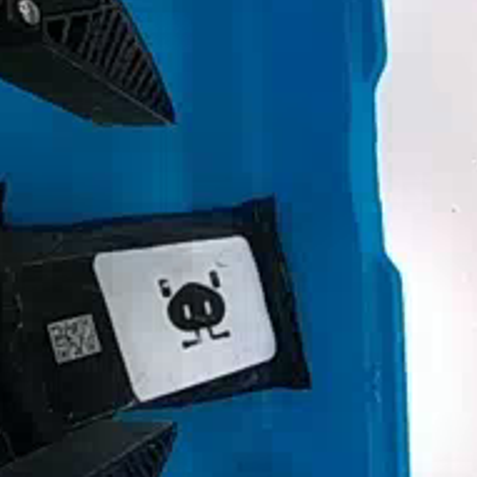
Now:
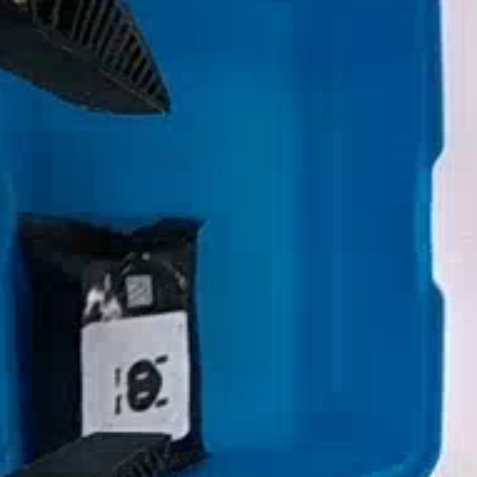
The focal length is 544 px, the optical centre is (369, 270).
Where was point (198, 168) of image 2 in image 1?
[16, 104]
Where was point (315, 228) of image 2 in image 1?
[221, 195]
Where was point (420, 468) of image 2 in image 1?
out of view
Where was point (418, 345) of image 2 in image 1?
[366, 354]
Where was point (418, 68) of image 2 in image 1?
out of view
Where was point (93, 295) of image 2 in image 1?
out of view
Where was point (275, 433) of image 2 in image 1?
out of view
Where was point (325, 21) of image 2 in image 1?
out of view
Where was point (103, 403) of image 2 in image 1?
out of view
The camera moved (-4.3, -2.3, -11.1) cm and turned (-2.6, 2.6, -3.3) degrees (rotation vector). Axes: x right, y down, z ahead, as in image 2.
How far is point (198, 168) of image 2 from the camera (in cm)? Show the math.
In image 1: (16, 104)
Lens distortion: small
Corrected for the turn = (16, 104) rotated by (2.6, -2.6, 3.3) degrees = (-15, 49)
Disparity in x = -15 - 198 = -213 px
Pixels from centre = -15 - 369 = -384 px
Depth = (focal length * move right - pixels from centre * move ahead) / disparity = (544 * (-4.3) - (-384) * (-11.1)) / (-213) = (-2339.2 - 4262.4) / (-213) = -6601.6 / (-213) = 31.0 cm
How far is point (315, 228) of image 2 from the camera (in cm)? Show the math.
In image 1: (221, 195)
Lens distortion: small
Corrected for the turn = (221, 195) rotated by (2.6, -2.6, 3.3) degrees = (198, 159)
Disparity in x = 198 - 315 = -117 px
Pixels from centre = 198 - 369 = -171 px
Depth = (focal length * move right - pixels from centre * move ahead) / disparity = (544 * (-4.3) - (-171) * (-11.1)) / (-117) = (-2339.2 - 1898.1) / (-117) = -4237.3 / (-117) = 36.2 cm
